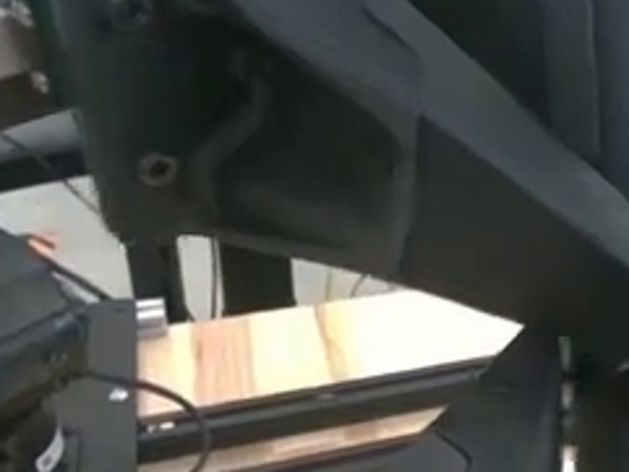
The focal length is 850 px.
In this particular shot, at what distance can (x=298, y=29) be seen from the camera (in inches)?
3.78

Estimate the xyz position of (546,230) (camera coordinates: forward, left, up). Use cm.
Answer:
(9.2, -2.6, 0.1)

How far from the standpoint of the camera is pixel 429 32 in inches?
3.88

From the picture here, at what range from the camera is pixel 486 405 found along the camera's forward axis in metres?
0.079

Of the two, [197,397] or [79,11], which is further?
[197,397]

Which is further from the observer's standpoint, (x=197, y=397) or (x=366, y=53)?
(x=197, y=397)

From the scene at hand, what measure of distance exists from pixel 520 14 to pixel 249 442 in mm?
451

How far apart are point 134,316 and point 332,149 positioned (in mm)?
528

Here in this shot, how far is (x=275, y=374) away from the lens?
1.937ft

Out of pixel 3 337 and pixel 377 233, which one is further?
pixel 3 337

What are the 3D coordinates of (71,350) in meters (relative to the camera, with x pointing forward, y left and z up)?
(0.440, 0.110, -0.054)

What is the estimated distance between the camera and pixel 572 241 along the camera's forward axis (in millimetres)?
91

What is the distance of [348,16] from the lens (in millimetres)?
98

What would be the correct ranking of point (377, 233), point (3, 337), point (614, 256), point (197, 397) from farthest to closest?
1. point (197, 397)
2. point (3, 337)
3. point (377, 233)
4. point (614, 256)

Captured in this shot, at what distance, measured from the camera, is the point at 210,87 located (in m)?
0.112

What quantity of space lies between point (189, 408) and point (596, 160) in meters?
0.472

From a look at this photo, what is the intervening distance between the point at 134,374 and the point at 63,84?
1.533 ft

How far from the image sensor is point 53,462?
0.480 metres

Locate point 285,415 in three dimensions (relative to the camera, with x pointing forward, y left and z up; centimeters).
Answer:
(54.3, 1.4, -11.0)

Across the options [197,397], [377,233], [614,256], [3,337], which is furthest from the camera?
[197,397]

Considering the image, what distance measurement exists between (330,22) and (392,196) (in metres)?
0.022

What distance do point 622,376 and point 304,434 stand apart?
1.489 feet

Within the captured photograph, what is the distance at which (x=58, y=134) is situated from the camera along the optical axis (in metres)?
0.706
